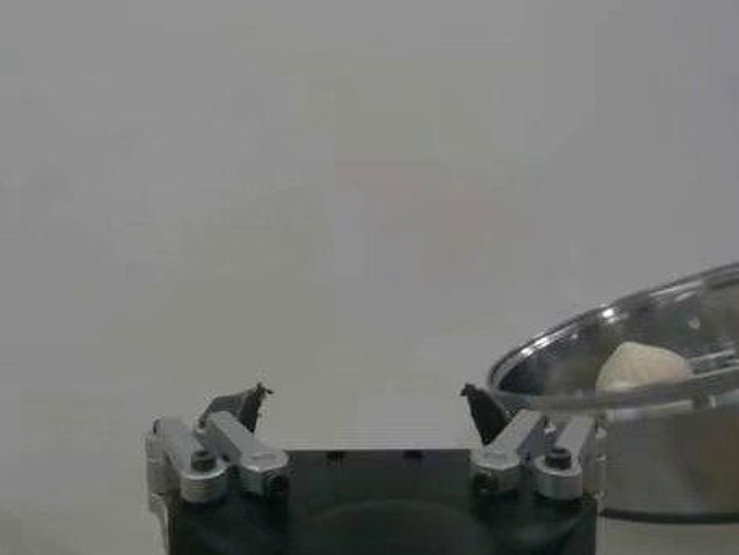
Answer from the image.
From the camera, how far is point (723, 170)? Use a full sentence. The depth of point (723, 170) is 66 cm.
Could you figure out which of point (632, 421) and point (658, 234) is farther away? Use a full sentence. Measured from the camera, the farther of point (632, 421) and point (658, 234) is point (658, 234).
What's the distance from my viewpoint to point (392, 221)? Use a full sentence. Looking through the camera, point (392, 221) is about 64 cm away.
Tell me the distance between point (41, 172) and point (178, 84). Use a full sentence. The estimated distance from point (178, 84) to point (41, 172) is 20 cm.
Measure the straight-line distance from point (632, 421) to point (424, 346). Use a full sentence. distance from point (632, 421) to point (424, 346) is roughly 38 cm
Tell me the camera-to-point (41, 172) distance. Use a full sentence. Point (41, 172) sits 63 cm from the camera.
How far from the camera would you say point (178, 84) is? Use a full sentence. The range from the camera to point (178, 84) is 63 cm.
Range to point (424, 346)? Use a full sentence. Relative to the camera, point (424, 346) sits at a depth of 65 cm.
